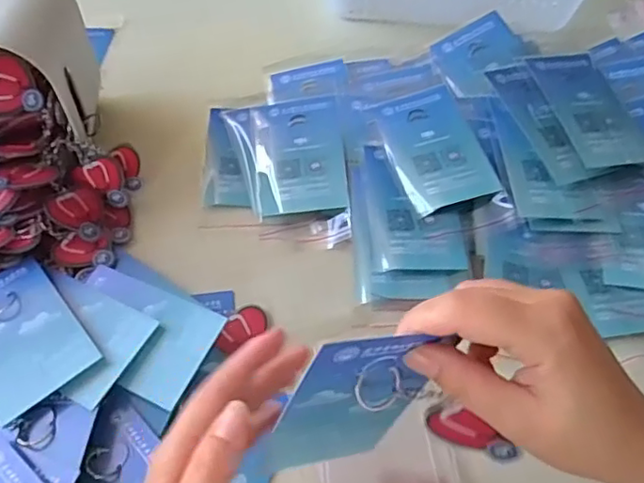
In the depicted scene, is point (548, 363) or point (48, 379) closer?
point (548, 363)

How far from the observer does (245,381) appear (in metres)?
0.298

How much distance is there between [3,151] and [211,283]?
0.210m

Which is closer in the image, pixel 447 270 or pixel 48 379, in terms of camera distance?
pixel 48 379

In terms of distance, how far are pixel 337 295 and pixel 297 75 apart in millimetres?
267

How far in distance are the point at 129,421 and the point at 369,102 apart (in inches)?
14.59

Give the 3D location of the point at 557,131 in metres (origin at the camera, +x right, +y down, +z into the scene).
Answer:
(0.216, -0.102, 0.542)

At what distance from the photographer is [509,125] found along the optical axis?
1.799 ft

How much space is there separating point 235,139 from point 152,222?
0.398 ft

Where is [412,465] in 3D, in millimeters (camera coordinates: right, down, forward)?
(63, 158, 413)

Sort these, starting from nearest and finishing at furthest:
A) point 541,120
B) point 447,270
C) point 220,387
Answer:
1. point 220,387
2. point 447,270
3. point 541,120

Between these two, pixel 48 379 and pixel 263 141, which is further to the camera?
pixel 263 141

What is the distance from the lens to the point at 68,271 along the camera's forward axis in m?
0.507

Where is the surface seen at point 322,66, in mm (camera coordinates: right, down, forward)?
(0, -191, 640)

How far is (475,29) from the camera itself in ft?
2.026

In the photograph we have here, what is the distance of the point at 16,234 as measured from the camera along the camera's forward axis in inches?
19.77

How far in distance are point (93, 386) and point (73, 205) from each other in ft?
0.569

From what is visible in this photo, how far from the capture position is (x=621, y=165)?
1.777 ft

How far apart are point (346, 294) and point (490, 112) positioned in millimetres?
228

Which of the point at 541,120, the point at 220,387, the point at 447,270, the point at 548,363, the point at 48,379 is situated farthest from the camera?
the point at 541,120

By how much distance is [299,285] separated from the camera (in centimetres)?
51.1

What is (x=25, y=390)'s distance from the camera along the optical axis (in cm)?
42.9

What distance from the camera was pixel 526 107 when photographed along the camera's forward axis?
55.4cm
